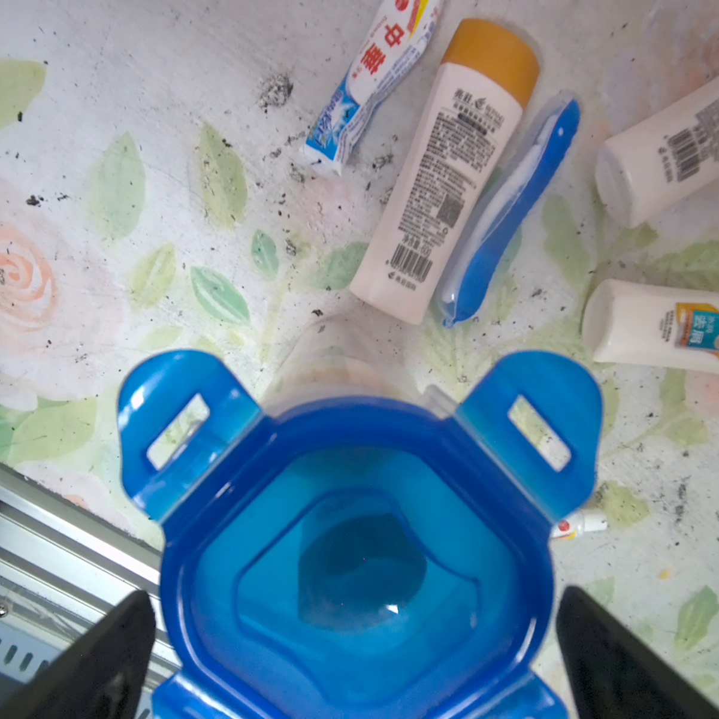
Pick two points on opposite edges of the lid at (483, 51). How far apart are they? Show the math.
Actual size ≈ 4.0 cm
Edge pixels: (454, 35), (536, 80)
Size in the image = √((536 - 454)² + (80 - 35)²) = 94 px
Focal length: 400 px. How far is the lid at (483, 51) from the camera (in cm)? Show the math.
Depth = focal length × actual size / size in the image = 400 × 4.0 / 94 = 17.0 cm
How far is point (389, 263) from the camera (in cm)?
18.4
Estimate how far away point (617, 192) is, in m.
0.19
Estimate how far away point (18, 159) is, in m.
0.19
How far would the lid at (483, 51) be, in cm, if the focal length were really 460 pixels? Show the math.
Depth = focal length × actual size / size in the image = 460 × 4.0 / 94 = 19.6 cm
